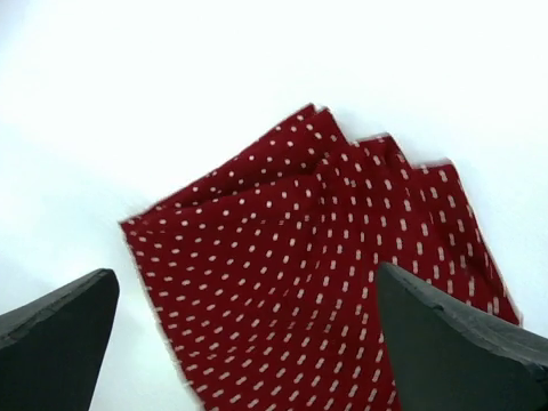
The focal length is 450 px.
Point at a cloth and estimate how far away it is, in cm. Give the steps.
Position in the image: (260, 257)
Edges: (191, 386), (477, 229)
Size in the image = √((477 − 191)² + (386 − 229)²) = 326 px
Real size ≈ 22.1 cm
Depth = focal length × real size ÷ size in the image = 450 × 22.1 ÷ 326 = 30.5 cm
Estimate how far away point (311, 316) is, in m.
0.30
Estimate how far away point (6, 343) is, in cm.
8.6
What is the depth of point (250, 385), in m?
0.31
